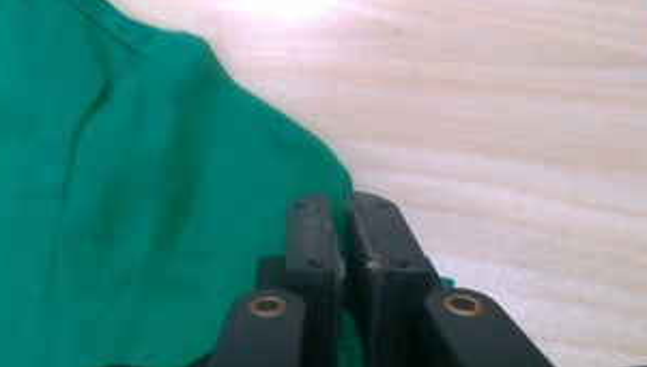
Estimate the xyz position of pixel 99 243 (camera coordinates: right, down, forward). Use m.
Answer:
(-0.050, 0.013, 0.100)

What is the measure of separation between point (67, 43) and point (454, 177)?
0.396 feet

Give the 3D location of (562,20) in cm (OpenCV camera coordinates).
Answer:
(7.8, -5.4, 16.0)

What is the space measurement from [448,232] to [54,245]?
97 mm

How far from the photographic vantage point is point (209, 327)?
9.4cm

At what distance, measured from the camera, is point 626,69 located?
0.498 ft

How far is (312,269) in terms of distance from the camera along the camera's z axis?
2.88 inches

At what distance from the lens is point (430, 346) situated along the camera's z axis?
0.221ft

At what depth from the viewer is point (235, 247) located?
10.2 centimetres

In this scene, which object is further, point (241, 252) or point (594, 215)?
point (594, 215)

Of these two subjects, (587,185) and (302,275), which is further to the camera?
(587,185)

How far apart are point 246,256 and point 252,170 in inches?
0.89

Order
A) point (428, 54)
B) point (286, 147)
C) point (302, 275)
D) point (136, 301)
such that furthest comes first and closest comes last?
point (428, 54)
point (286, 147)
point (136, 301)
point (302, 275)

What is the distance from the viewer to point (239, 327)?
0.205 feet

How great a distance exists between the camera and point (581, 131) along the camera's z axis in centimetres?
14.1

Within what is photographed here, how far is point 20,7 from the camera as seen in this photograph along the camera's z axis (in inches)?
5.85

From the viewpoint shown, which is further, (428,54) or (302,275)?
(428,54)

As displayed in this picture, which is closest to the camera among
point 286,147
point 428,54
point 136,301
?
point 136,301

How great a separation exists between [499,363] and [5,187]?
4.47 inches

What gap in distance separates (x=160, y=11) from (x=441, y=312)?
0.454 feet

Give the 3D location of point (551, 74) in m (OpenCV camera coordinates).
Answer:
(0.070, -0.034, 0.150)

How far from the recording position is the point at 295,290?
7.4cm

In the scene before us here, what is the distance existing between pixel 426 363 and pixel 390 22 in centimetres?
11.8
